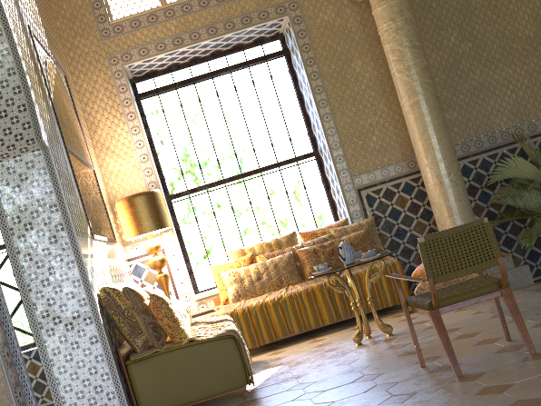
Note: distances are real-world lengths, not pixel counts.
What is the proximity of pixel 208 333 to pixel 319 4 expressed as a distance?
22.4 feet

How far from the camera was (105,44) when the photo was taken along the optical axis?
13181 millimetres

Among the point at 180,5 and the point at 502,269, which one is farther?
the point at 180,5

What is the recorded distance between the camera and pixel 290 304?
11785mm

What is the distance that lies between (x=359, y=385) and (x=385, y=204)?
618cm

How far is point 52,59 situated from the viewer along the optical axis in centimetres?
1105

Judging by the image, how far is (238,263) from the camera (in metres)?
12.6

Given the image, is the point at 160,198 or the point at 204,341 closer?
the point at 204,341

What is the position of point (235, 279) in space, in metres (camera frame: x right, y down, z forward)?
(-0.54, 1.18, 12.33)

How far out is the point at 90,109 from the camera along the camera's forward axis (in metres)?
13.1

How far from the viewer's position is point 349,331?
444 inches

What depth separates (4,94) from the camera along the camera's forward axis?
8025 mm

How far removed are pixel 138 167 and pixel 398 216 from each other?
433cm

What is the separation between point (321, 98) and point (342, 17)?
1.36m

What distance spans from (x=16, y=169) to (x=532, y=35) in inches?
363

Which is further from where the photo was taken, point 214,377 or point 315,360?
point 315,360

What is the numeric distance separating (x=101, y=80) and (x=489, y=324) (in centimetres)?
751

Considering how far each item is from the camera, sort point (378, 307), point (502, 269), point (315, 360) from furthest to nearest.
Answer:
point (378, 307) > point (315, 360) > point (502, 269)

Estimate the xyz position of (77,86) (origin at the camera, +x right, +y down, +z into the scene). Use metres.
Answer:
(-3.15, -1.89, 13.11)

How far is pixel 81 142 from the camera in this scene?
1137 cm

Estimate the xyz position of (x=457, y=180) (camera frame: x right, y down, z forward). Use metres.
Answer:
(2.84, -0.33, 12.56)

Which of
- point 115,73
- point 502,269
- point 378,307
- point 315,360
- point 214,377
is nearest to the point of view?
point 502,269

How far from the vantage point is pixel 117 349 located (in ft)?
27.3
